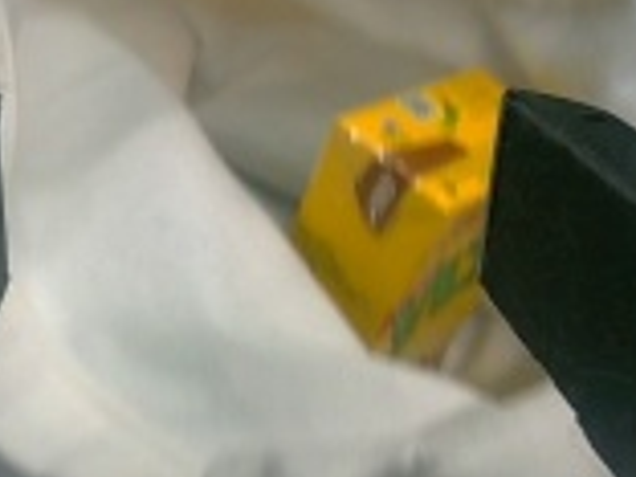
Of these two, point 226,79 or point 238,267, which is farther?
point 226,79

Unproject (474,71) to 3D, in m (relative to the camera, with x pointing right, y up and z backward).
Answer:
(0.046, 0.050, -0.271)

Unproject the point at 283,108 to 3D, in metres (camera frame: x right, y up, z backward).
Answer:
(-0.014, 0.048, -0.326)

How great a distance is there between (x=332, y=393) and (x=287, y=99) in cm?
14.6

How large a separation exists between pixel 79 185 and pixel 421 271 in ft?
0.32

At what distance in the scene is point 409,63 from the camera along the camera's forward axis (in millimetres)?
300

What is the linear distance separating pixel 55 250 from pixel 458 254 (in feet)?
0.37

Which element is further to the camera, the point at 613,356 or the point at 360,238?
the point at 360,238

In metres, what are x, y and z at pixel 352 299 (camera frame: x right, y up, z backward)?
(0.009, -0.017, -0.256)

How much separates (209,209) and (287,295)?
0.103 ft

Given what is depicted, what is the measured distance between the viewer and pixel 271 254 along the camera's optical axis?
0.23 metres

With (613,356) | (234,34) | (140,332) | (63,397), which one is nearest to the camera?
(613,356)

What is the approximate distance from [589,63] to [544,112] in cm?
17.5

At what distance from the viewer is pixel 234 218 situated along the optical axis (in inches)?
9.11

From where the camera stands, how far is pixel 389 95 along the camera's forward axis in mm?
309

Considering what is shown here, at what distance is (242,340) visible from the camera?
0.696ft

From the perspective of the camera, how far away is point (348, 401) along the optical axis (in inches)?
8.12

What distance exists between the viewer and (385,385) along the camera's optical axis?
0.679 ft

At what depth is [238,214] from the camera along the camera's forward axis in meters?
0.23

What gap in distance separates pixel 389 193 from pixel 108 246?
7.4cm

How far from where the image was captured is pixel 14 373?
0.627ft

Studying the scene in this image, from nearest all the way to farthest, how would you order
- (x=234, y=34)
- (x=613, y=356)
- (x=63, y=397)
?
(x=613, y=356), (x=63, y=397), (x=234, y=34)

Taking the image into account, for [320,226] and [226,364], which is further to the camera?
[320,226]
